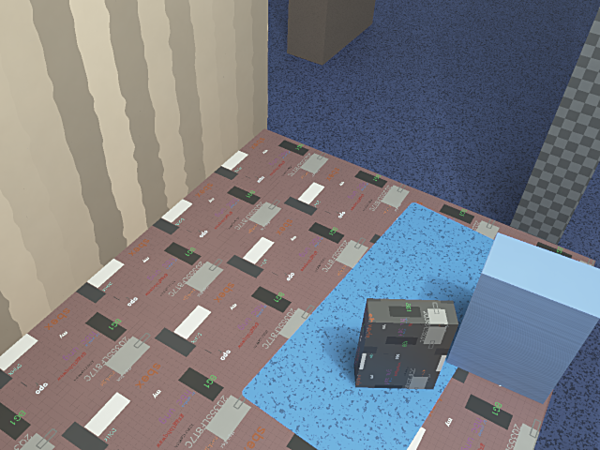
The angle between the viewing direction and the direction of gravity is 46 deg.
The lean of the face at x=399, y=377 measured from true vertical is 0 deg.
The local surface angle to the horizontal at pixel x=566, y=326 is 90 deg.
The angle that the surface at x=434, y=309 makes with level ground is 0 deg.
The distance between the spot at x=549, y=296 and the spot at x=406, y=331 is 18.2cm.
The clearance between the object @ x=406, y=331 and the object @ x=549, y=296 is 2.9cm.
